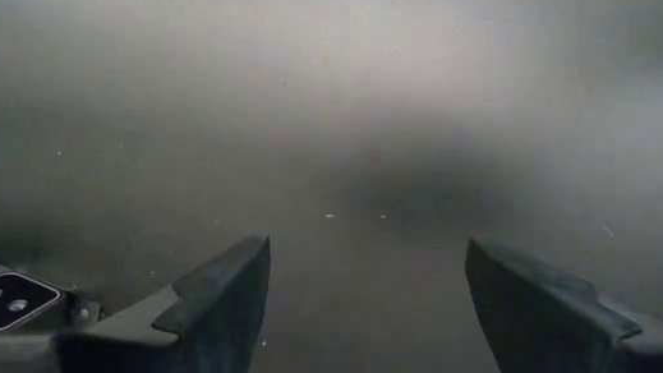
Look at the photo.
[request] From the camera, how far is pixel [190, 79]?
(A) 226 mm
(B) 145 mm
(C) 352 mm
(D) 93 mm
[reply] A
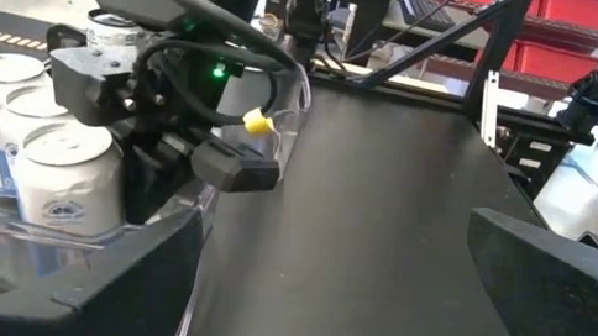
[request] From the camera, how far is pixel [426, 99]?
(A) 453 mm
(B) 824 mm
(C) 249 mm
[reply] B
